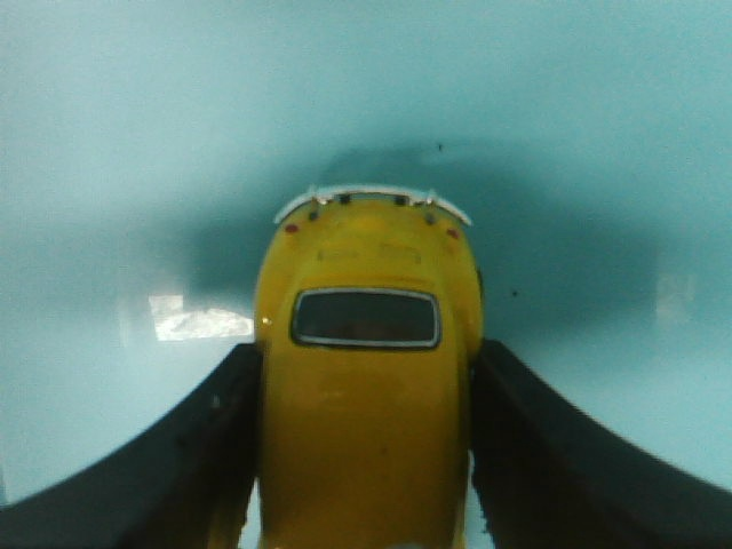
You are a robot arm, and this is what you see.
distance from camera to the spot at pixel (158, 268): 14.1 centimeters.
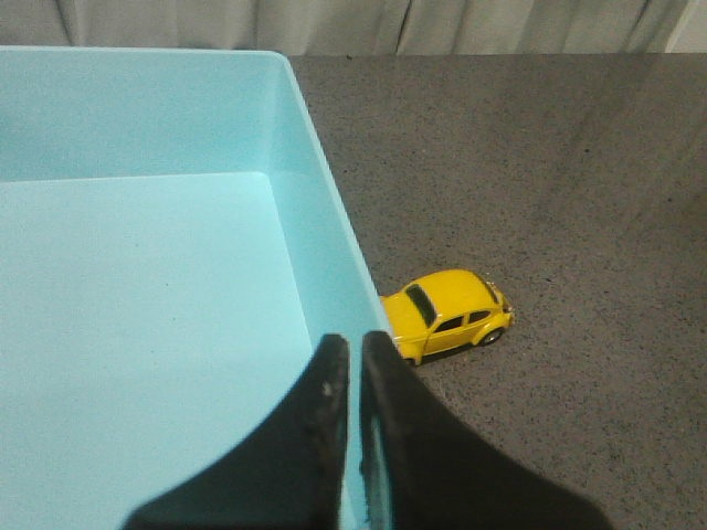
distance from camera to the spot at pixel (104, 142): 38.6 centimeters.
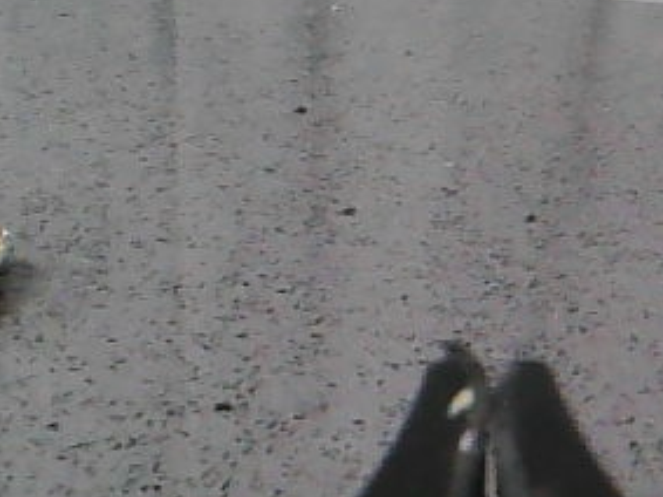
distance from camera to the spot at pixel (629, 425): 28.1 centimeters.
